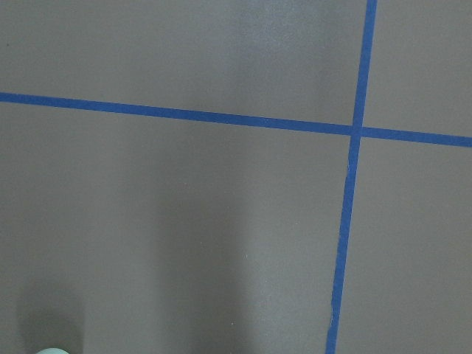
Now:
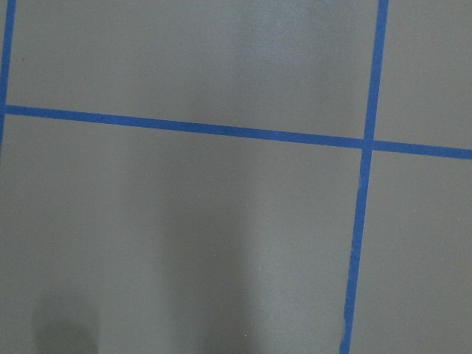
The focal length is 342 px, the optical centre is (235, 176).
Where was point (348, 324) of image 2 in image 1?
[336, 310]
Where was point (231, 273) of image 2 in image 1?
[220, 261]
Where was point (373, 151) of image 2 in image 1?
[362, 138]
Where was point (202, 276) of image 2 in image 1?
[191, 263]
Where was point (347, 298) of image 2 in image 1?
[335, 284]
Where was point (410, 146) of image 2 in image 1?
[398, 133]
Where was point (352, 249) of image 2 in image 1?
[340, 236]
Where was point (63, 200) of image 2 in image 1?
[49, 188]
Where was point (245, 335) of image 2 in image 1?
[234, 322]
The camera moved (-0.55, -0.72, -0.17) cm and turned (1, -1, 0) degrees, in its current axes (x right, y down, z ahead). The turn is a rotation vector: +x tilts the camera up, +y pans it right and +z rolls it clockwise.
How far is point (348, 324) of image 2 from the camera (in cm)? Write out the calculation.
Same point in image 1: (336, 310)
Lens distortion: small
Without the rotation = (336, 310) rotated by (-1, 1, 0) degrees = (343, 318)
Disparity in y = 318 - 324 = -6 px, too small to triangulate
Depth ≈ 35.6 cm
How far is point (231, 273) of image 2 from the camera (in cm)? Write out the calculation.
Same point in image 1: (220, 261)
Lens distortion: small
Without the rotation = (220, 261) rotated by (-1, 1, 0) degrees = (226, 267)
Disparity in y = 267 - 273 = -6 px, too small to triangulate
Depth ≈ 36.4 cm
